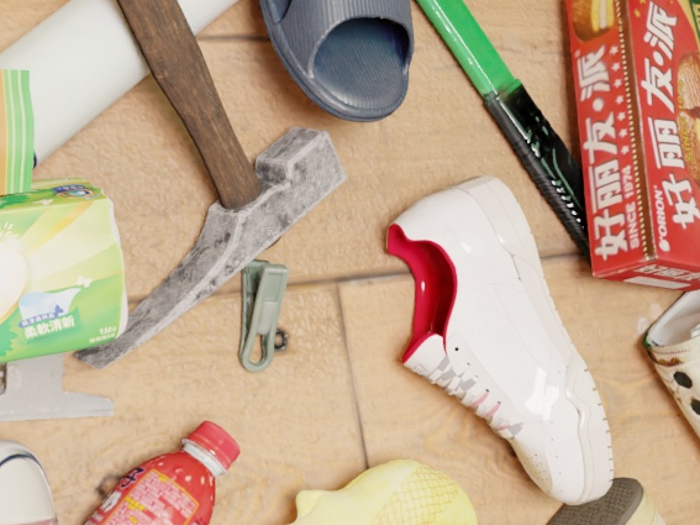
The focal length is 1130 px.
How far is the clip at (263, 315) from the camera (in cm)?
74.4
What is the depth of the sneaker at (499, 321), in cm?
77.6
